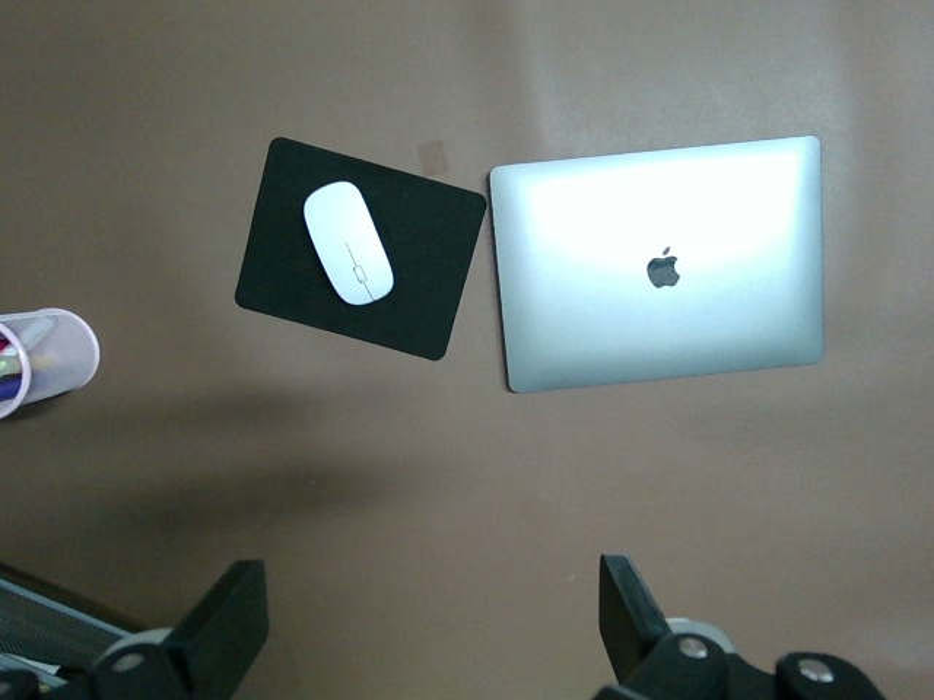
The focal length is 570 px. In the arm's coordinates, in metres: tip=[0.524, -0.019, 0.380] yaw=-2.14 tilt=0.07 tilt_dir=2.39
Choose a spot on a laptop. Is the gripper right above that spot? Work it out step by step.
Laptop: at (663, 263)
Where the gripper would land: (466, 357)
Gap right in the picture ≈ 0.186 m
Gap up in the picture ≈ 0.087 m
Picture right, in the arm's axes = (cos(yaw), sin(yaw)) = (cos(-2.14), sin(-2.14)) = (-0.539, -0.842)
Picture up, in the arm's axes = (-sin(yaw), cos(yaw)) = (0.842, -0.539)
Move = gap right * picture right + gap up * picture up = 0.186 * (-0.539, -0.842) + 0.087 * (0.842, -0.539) = (-0.027, -0.204) m
Goal = tip + move = (0.524, -0.019) + (-0.027, -0.204) = (0.497, -0.223) m
Distance to move = sqrt((-0.027)^2 + (-0.204)^2) = 0.206 m
Lined up (within 0.02 m)? 0.206 >= 0.02, so no
